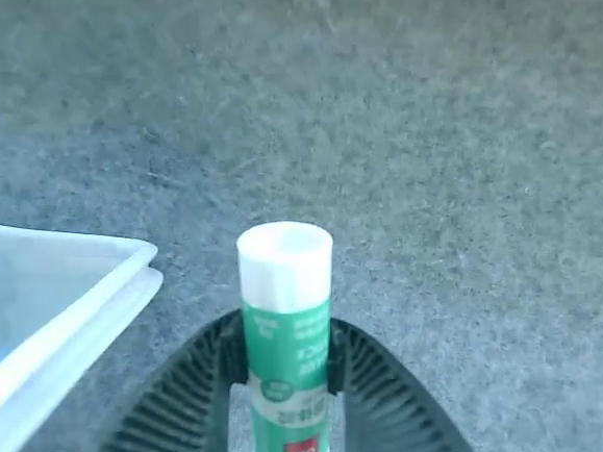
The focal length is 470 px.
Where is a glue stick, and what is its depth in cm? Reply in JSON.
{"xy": [296, 341], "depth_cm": 11.3}
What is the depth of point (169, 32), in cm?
30.7
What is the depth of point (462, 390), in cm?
24.3
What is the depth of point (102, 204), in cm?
28.0
